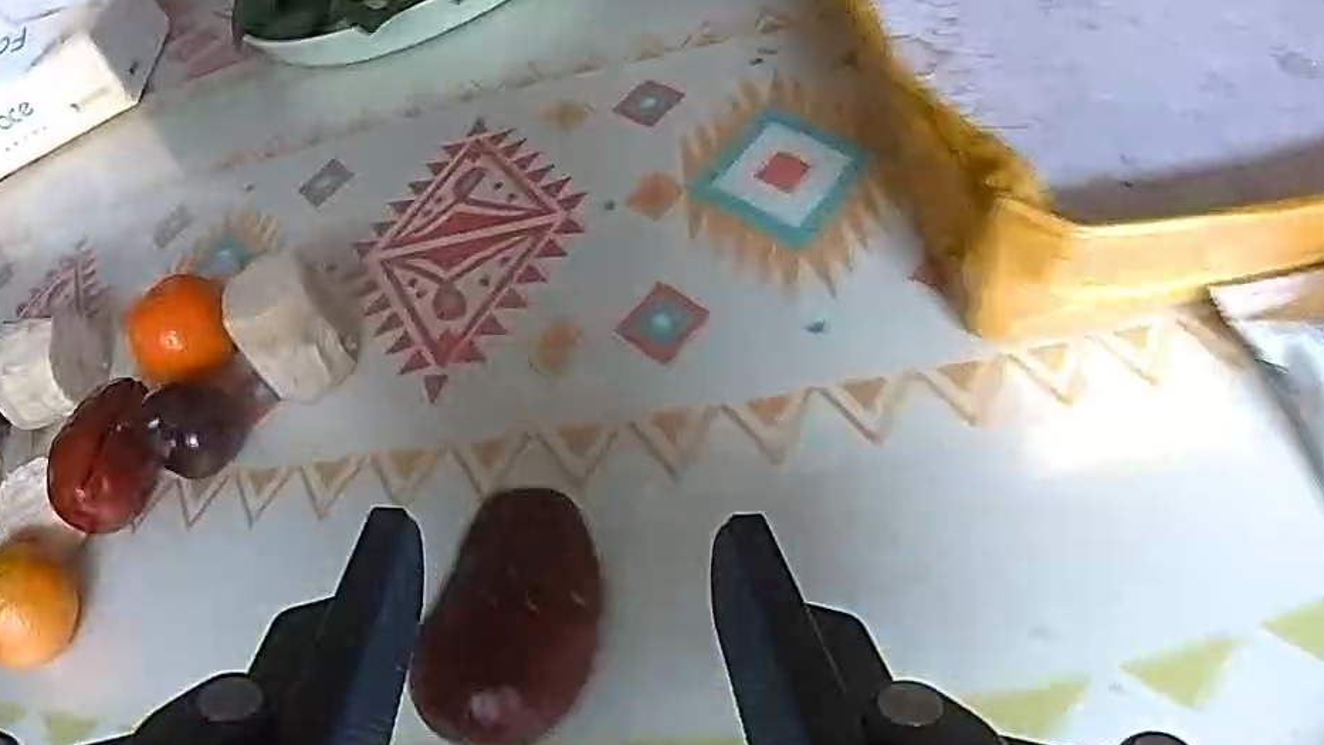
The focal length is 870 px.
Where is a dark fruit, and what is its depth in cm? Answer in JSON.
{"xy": [505, 646], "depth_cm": 13.6}
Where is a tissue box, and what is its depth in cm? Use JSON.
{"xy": [95, 70], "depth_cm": 37.8}
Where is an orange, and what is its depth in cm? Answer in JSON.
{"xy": [17, 608], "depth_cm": 17.6}
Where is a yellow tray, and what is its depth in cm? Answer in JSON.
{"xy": [1026, 268], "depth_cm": 14.5}
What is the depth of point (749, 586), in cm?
10.1
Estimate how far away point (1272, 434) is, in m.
0.132
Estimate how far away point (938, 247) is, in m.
0.183
